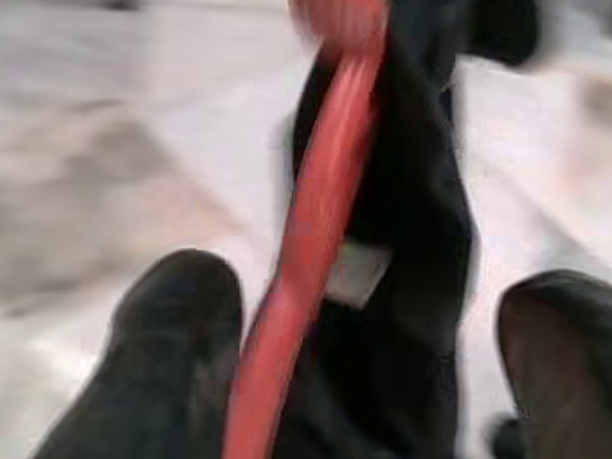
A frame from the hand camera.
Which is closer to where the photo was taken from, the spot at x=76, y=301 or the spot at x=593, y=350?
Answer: The spot at x=593, y=350
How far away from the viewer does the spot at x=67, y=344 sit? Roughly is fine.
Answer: 0.92m
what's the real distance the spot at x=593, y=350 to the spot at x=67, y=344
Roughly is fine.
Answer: 0.92m
